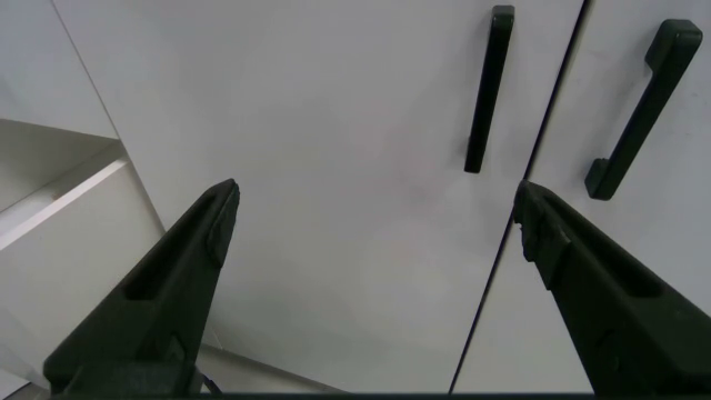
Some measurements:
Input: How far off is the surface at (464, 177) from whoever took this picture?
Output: I'd say 0.283 m.
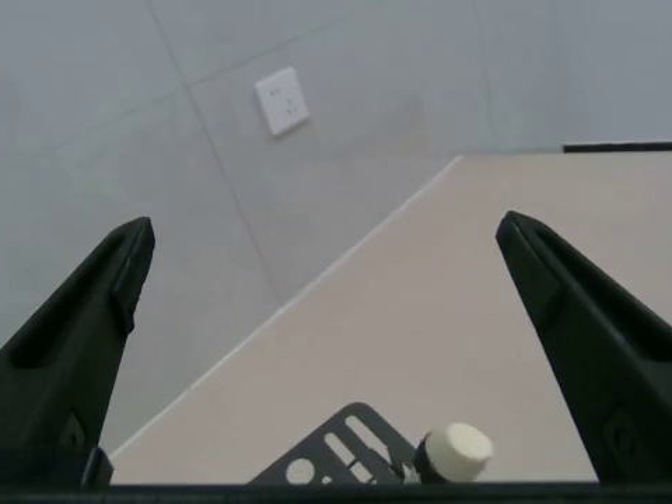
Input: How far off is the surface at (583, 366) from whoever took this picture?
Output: I'd say 0.097 m.
